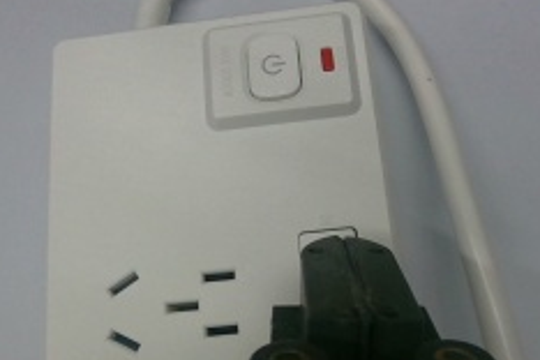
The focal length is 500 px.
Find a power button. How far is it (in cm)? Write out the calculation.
Pixel: (271, 49)
Edge pixels: (248, 68), (298, 68)
Size in pixels = 298 - 248 = 50 px
True size ≈ 1.3 cm
Distance from the camera = focal length × true size / size in pixels = 500 × 1.3 / 50 = 13.0 cm
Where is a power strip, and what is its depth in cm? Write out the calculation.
Pixel: (218, 160)
Edge pixels: (50, 260), (389, 223)
Size in pixels = √((389 - 50)² + (260 - 223)²) = 341 px
True size ≈ 8.5 cm
Distance from the camera = focal length × true size / size in pixels = 500 × 8.5 / 341 = 12.5 cm
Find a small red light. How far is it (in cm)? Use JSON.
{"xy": [326, 49], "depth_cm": 12.8}
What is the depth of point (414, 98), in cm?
14.8
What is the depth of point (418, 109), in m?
0.14
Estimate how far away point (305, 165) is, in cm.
12.4
